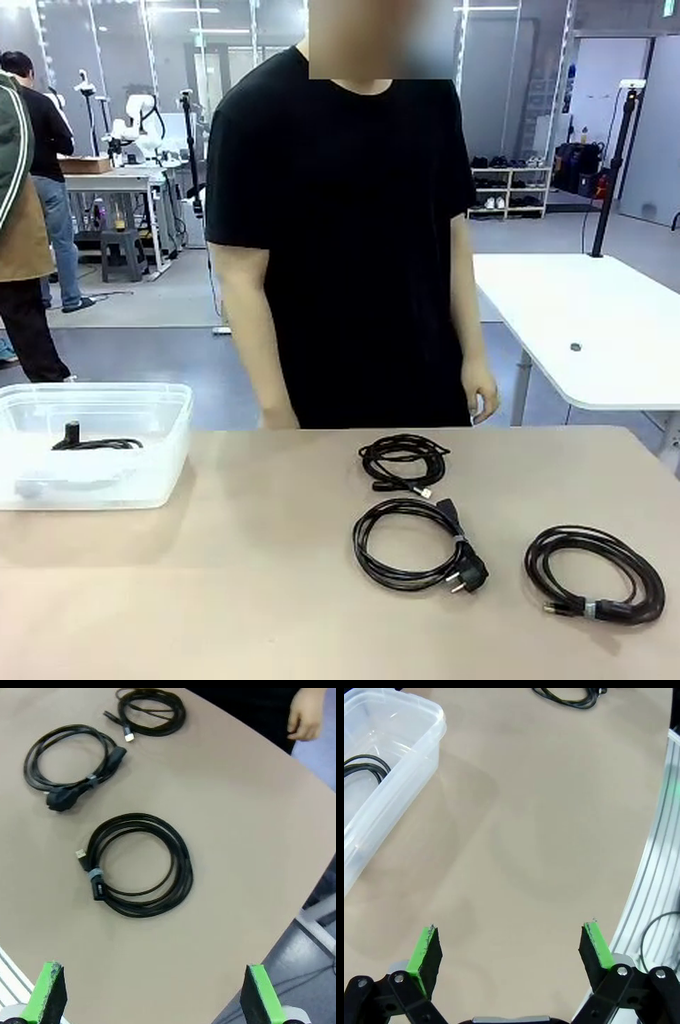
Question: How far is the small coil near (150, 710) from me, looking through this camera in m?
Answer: ~0.597m

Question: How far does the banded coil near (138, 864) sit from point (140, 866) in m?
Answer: ~0.004m

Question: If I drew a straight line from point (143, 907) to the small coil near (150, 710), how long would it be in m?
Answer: ~0.397m

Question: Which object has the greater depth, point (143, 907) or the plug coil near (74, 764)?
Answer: the plug coil near (74, 764)

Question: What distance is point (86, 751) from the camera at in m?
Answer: ~0.550m

